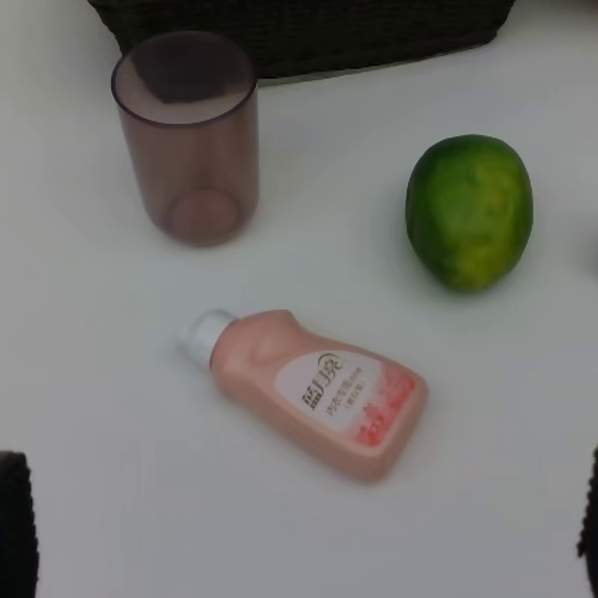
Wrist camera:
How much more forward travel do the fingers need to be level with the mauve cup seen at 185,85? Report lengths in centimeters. approx. 33 centimeters
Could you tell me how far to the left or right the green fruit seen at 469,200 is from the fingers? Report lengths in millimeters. right: 87 millimeters
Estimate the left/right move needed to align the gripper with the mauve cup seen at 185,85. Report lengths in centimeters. left: 5 centimeters
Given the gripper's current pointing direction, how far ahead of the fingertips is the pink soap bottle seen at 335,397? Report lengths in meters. approx. 0.22 meters
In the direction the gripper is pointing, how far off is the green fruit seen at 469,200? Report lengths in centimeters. approx. 29 centimeters
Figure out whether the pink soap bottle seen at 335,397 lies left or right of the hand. right
